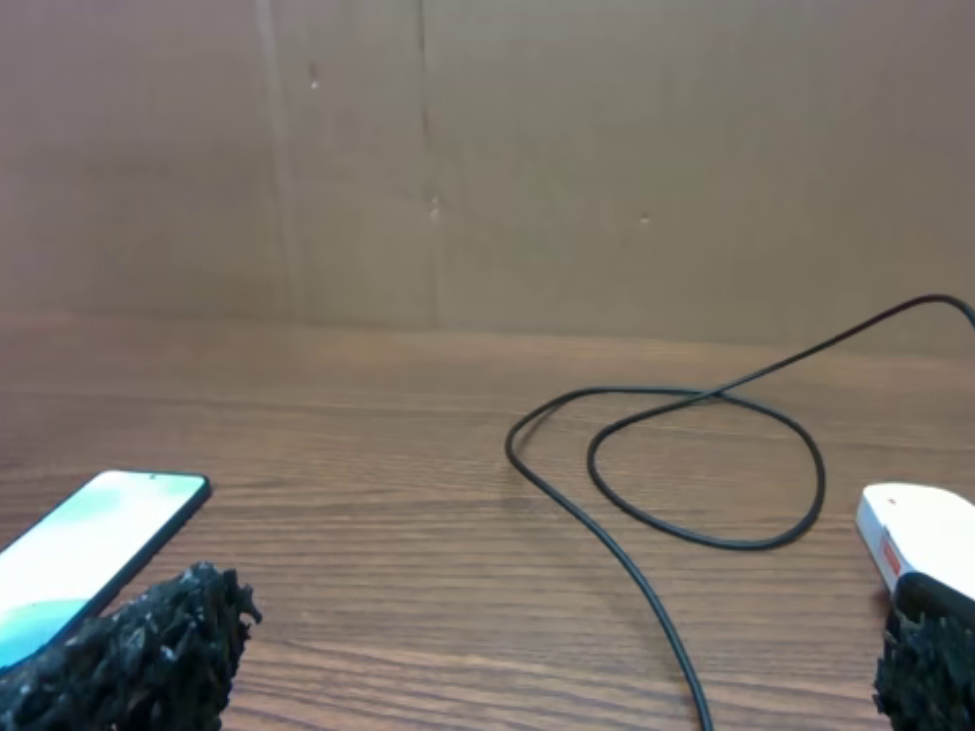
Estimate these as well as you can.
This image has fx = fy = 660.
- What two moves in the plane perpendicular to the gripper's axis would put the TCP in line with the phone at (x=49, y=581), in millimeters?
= left by 264, then down by 166
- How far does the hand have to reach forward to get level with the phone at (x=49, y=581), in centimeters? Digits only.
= 18.0
